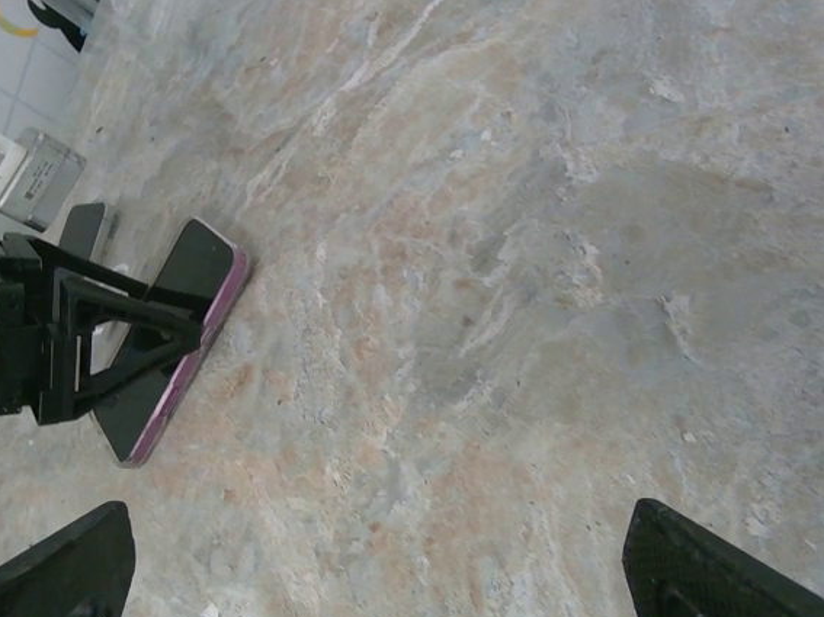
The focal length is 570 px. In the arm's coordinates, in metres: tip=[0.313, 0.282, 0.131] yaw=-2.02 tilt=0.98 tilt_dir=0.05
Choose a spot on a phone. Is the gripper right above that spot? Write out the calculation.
Phone: pixel (207, 266)
Going straight down, the gripper lands at: (597, 536)
Offset right in the image ≈ -0.196 m
Offset up in the image ≈ 0.152 m
Image right, in the arm's axes = (cos(yaw), sin(yaw)) = (cos(-2.02), sin(-2.02)) = (-0.434, -0.901)
Image up, in the arm's axes = (-sin(yaw), cos(yaw)) = (0.901, -0.434)
Move = offset right × image right + offset up × image up = -0.196 × (-0.434, -0.901) + 0.152 × (0.901, -0.434) = (0.222, 0.111) m
Target = tip + move = (0.313, 0.282) + (0.222, 0.111) = (0.535, 0.393) m
Length of the move = √(0.222² + 0.111²) = 0.248 m
Lined up (within 0.02 m)? 0.248 ≥ 0.02, so no
